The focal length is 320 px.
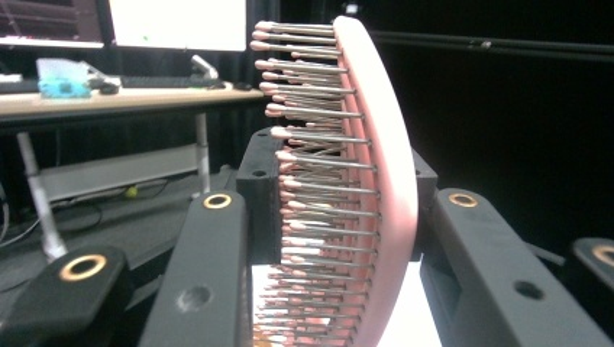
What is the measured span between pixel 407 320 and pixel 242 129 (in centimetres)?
215.3

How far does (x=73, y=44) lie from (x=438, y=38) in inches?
55.65

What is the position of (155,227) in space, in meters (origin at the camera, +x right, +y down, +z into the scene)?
(-0.821, 0.291, 1.691)

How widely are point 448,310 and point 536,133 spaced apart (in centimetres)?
109.0

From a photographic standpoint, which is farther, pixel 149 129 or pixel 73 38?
pixel 149 129

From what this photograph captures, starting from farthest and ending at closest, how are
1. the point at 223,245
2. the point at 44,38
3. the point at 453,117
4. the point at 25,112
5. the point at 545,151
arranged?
the point at 44,38, the point at 453,117, the point at 545,151, the point at 25,112, the point at 223,245

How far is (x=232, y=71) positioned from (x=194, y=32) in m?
0.53

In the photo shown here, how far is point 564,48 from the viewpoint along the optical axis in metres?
0.85

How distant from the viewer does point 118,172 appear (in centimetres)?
154.4

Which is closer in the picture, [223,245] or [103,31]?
[223,245]

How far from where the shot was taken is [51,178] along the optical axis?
1.36m

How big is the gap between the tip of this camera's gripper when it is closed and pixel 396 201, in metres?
0.04

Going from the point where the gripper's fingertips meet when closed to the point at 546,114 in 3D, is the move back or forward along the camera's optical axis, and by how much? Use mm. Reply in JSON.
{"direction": "forward", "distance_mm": 801}

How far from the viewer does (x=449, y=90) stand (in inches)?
43.07

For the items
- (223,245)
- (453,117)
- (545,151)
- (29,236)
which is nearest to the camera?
(223,245)

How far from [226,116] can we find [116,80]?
94.9cm

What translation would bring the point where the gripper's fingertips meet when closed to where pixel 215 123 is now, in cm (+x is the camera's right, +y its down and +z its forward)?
(-65.6, -35.0, 210.4)

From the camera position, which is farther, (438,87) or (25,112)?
(438,87)

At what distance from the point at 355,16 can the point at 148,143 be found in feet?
4.26

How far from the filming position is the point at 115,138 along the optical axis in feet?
5.40

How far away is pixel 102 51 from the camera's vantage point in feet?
4.43

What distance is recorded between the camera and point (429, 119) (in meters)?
1.17

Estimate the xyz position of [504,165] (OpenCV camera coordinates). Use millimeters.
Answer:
(637, -27, 1009)

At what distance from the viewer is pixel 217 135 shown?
2263mm

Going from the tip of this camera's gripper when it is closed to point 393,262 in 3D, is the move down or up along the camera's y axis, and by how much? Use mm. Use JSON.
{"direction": "down", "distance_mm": 28}

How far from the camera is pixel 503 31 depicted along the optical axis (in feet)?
3.11

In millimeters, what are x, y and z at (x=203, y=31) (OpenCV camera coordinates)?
(-501, -688, 1504)
